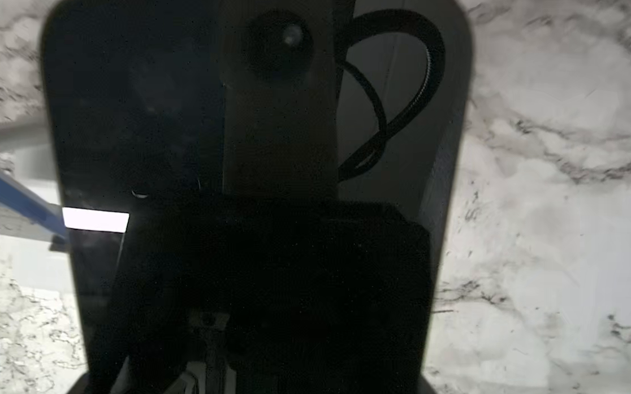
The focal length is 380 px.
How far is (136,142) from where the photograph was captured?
0.06 metres

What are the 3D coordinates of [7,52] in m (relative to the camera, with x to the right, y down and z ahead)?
(-0.202, -0.089, 0.211)

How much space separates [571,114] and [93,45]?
0.898 feet

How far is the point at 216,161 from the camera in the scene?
0.219ft

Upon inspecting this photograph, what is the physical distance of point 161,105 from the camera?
0.206 ft

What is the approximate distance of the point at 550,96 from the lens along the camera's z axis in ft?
0.84

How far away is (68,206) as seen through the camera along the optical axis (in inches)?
2.62

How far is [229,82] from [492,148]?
22.7cm

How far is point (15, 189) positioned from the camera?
12.7cm

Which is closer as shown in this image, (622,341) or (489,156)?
(489,156)

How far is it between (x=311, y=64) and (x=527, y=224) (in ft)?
0.79

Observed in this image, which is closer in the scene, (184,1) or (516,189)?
(184,1)

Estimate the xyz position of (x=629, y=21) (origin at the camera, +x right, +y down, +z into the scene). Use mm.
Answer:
(174, -95, 255)

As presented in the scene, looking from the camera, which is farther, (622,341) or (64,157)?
(622,341)

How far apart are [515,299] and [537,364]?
1.68 inches

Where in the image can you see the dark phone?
(252, 148)

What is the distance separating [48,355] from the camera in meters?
0.24

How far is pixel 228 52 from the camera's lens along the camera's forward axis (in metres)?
0.06
